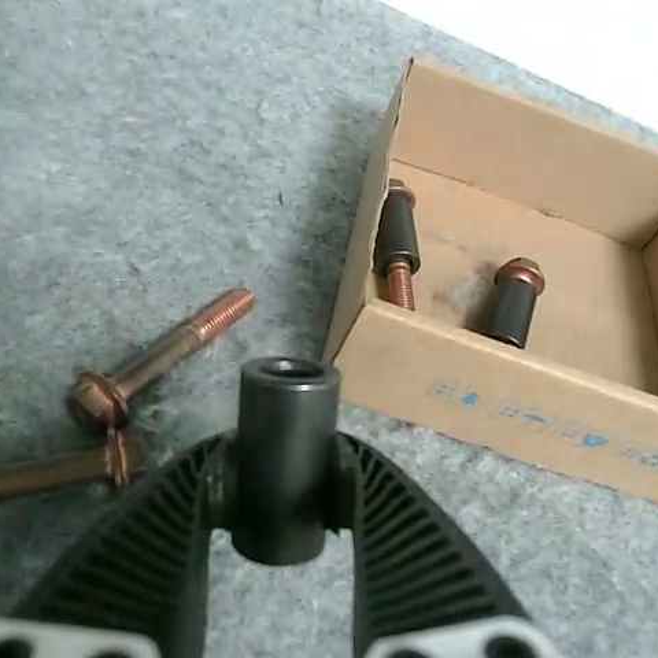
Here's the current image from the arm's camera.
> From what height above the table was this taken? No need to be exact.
7 in.
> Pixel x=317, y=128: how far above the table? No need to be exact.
0 in.
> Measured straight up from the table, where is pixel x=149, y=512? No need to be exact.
3 in.
